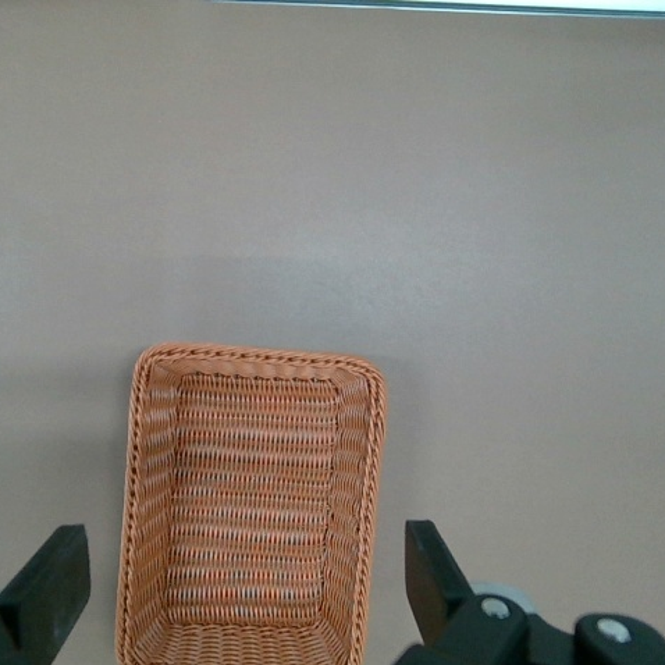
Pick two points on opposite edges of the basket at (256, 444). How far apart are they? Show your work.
Real size ~ 24.2 cm
Edge pixels: (125, 503), (374, 520)
Size in pixels = sqrt((374 - 125)**2 + (520 - 503)**2) = 250 px
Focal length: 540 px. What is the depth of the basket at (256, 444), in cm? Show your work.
Distance = focal length * real size / size in pixels = 540 * 24.2 / 250 = 52.3 cm
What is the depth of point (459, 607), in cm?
10.8
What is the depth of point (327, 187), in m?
0.570
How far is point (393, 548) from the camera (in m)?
0.585
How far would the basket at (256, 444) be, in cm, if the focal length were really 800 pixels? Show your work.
Distance = focal length * real size / size in pixels = 800 * 24.2 / 250 = 77.4 cm
